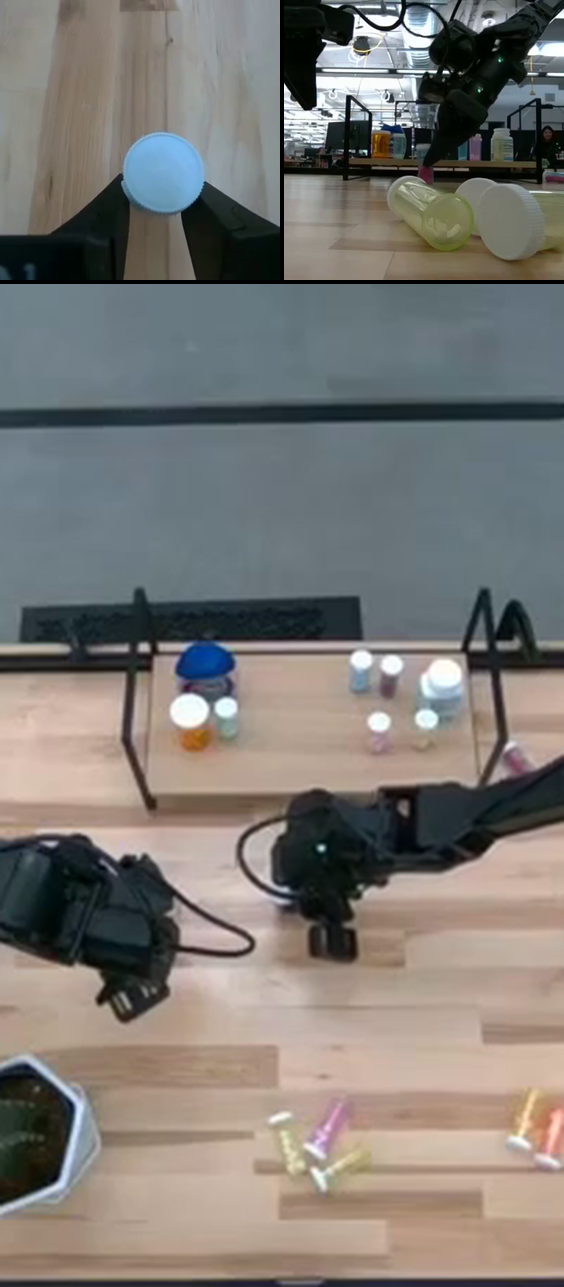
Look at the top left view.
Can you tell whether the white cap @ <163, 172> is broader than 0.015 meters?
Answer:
yes
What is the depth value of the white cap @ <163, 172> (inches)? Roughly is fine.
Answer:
approximately 3 inches
